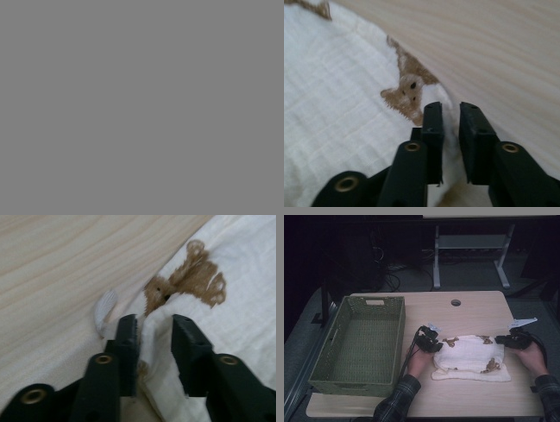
Tell me how far into the scene the cloth at (x=313, y=98) sits, measured from the camera. Tell me briefly.
Answer:
Around 13.5 cm.
closer to camera: the point at (x=401, y=109) or the point at (x=481, y=135)? Tell me briefly.
Answer:
Going with the point at (x=481, y=135).
dist the cloth at (x=313, y=98) to the point at (x=308, y=180)? Tell me briefly.
Answer:
Roughly 6.3 cm.
